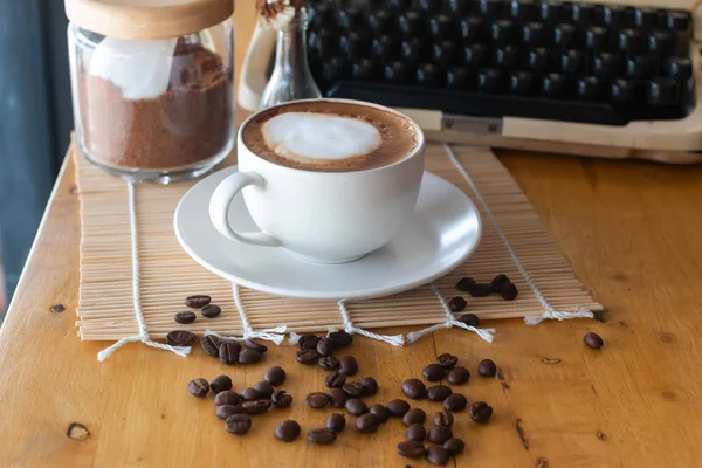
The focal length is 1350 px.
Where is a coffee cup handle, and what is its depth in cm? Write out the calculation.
Pixel: (225, 204)
Edge pixels: (225, 179), (254, 245)
Size in the image = sqrt((254 - 225)^2 + (245 - 179)^2) = 72 px
Real size ≈ 3.5 cm
Depth = focal length * real size / size in the image = 1350 * 3.5 / 72 = 65.6 cm
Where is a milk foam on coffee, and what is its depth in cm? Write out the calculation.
Pixel: (319, 136)
Edge pixels: (262, 132), (382, 139)
Size in the image = sqrt((382 - 262)^2 + (139 - 132)^2) = 120 px
Real size ≈ 6.0 cm
Depth = focal length * real size / size in the image = 1350 * 6.0 / 120 = 67.5 cm
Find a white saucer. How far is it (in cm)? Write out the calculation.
Pixel: (350, 281)
Edge pixels: (184, 248), (476, 246)
Size in the image = sqrt((476 - 184)^2 + (248 - 246)^2) = 292 px
Real size ≈ 14.9 cm
Depth = focal length * real size / size in the image = 1350 * 14.9 / 292 = 68.9 cm
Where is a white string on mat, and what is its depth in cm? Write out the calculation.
Pixel: (516, 260)
Edge pixels: (444, 145), (561, 318)
Size in the image = sqrt((561 - 444)^2 + (318 - 145)^2) = 209 px
Real size ≈ 10.4 cm
Depth = focal length * real size / size in the image = 1350 * 10.4 / 209 = 67.2 cm
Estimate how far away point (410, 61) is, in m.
0.850
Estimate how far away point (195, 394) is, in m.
0.607
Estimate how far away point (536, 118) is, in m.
0.821
